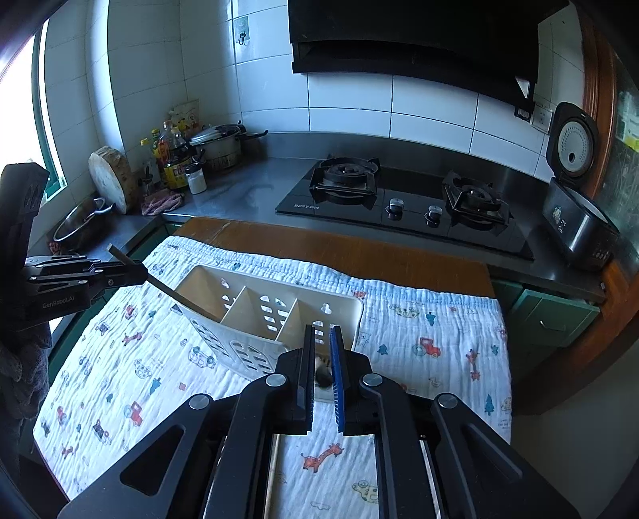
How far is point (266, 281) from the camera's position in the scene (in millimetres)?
244

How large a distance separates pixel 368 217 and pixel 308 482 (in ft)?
1.878

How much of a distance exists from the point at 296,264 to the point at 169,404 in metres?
0.324

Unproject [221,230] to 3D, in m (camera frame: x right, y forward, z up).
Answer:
(-0.241, 0.573, 0.103)

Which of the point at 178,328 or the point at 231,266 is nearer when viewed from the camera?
the point at 178,328

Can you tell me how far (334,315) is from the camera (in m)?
0.241

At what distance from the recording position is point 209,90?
33.01 inches

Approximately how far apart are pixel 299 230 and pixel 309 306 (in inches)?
13.30

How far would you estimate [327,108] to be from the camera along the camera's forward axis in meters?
0.808

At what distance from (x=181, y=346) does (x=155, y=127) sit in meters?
1.015

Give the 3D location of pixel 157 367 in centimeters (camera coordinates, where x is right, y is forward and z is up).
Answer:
(-25.3, 30.4, -15.0)

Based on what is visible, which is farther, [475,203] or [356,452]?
[475,203]

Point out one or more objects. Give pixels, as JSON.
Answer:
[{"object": "wooden-handled utensil", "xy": [324, 375]}]

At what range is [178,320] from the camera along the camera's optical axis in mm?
373

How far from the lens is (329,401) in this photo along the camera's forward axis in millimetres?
275

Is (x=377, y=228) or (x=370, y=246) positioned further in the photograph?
(x=377, y=228)

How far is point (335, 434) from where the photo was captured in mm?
245

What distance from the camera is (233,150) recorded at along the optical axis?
0.889m
